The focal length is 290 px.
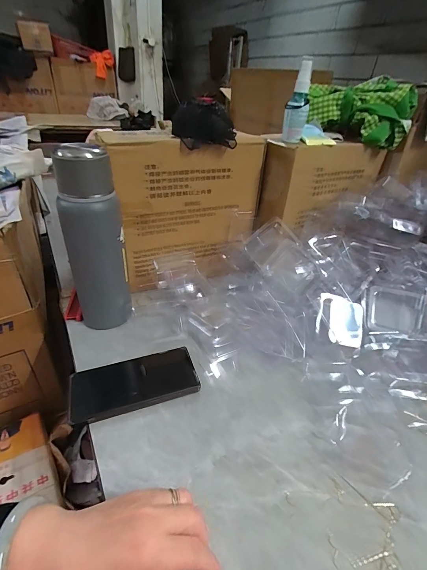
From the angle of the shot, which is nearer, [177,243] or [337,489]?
[337,489]

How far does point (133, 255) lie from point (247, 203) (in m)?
0.240

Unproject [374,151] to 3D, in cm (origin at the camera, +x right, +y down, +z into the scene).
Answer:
(33.6, -27.9, 61.0)

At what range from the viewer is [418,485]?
0.324 metres

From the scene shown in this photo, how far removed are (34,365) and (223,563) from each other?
51.2 cm

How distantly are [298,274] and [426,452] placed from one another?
0.320m

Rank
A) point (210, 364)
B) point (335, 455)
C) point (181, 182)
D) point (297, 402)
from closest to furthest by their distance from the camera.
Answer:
point (335, 455), point (297, 402), point (210, 364), point (181, 182)

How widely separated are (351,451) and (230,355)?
19.7 centimetres

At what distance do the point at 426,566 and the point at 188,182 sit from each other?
550mm

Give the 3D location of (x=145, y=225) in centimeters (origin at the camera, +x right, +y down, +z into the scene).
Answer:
(-11.9, -10.5, 51.2)

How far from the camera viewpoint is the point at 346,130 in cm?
62.2

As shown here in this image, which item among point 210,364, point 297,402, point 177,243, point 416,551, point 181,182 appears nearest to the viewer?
point 416,551

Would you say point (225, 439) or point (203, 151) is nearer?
point (225, 439)

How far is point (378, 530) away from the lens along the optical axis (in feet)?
0.940

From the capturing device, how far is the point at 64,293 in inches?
22.08

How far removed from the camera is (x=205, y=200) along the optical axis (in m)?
0.534

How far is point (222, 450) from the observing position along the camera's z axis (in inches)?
13.28

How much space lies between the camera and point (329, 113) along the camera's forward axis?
0.584m

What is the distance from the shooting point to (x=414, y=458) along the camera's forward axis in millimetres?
348

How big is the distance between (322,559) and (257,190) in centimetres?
52.6

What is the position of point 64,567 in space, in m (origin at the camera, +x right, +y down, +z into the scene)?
(-0.103, 0.195, 0.200)

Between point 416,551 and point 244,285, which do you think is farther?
point 244,285

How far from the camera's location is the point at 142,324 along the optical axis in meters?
0.498
